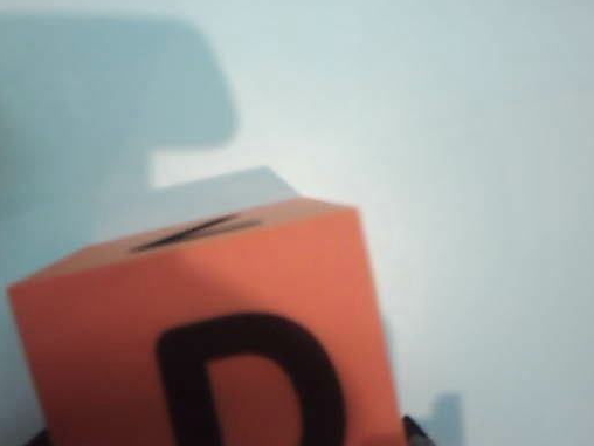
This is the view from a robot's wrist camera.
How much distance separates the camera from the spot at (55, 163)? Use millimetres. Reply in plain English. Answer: Seen from the camera, the spot at (55, 163) lies at a depth of 117mm.
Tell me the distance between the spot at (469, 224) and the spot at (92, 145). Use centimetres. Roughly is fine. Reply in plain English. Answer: The segment joining the spot at (469, 224) and the spot at (92, 145) has a length of 9cm.
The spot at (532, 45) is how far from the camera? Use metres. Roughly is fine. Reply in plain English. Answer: The spot at (532, 45) lies at roughly 0.13m from the camera.
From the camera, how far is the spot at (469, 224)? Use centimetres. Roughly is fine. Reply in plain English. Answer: The estimated depth of the spot at (469, 224) from the camera is 13cm.
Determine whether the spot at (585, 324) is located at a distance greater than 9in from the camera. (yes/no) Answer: No.
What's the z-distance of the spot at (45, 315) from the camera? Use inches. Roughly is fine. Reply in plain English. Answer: The camera sees the spot at (45, 315) at a depth of 3in.
